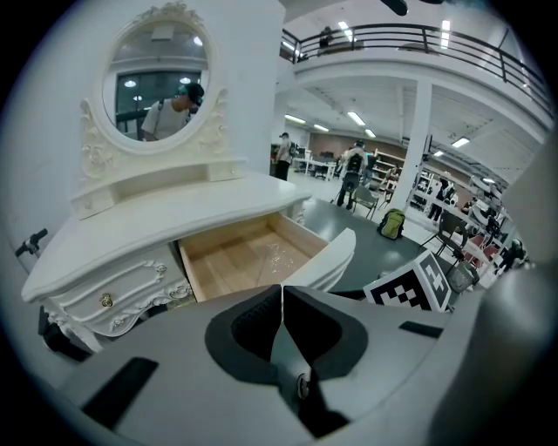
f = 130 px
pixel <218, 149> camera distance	53.5 centimetres
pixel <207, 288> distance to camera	26.0 centimetres
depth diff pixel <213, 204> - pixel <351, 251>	7.5 centimetres
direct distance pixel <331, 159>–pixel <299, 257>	551.6 centimetres
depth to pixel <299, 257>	38.3 centimetres
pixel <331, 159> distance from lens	482.3 centimetres
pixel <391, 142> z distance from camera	382.6 centimetres
